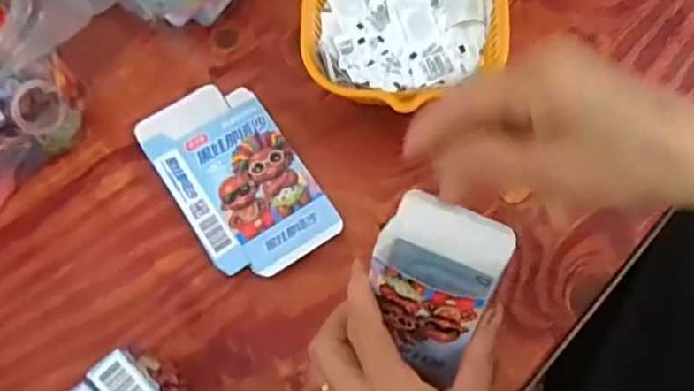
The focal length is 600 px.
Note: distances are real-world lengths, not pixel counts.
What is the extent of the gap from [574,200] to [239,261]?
23.3 centimetres

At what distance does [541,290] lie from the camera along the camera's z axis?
1.292ft

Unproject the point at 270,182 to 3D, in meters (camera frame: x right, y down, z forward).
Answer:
(-0.050, -0.009, 0.431)

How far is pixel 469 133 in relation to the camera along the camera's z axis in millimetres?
259

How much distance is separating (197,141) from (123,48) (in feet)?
0.37

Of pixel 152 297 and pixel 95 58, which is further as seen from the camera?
pixel 95 58

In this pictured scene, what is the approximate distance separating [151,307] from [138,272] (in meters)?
0.03

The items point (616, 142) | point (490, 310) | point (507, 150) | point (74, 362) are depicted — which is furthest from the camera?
point (74, 362)

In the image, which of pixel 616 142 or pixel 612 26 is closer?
pixel 616 142

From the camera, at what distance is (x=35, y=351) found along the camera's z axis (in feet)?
1.41

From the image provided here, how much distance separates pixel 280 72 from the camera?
1.524 feet

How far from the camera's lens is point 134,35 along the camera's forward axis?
1.633 feet

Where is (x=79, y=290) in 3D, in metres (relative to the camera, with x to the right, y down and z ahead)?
(-0.177, 0.065, 0.443)

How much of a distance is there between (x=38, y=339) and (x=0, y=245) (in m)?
0.07

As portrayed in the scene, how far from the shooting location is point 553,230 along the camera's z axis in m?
0.40

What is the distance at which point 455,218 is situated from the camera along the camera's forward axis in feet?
1.02

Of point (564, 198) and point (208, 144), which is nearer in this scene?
point (564, 198)

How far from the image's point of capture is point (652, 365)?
0.49m

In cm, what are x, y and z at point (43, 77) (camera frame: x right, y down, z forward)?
(-19.0, -7.6, 42.2)

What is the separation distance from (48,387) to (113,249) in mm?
94

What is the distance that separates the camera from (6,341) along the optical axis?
43.6cm

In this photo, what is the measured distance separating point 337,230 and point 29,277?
0.21 metres

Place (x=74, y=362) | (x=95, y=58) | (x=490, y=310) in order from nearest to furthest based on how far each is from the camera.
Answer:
(x=490, y=310)
(x=74, y=362)
(x=95, y=58)
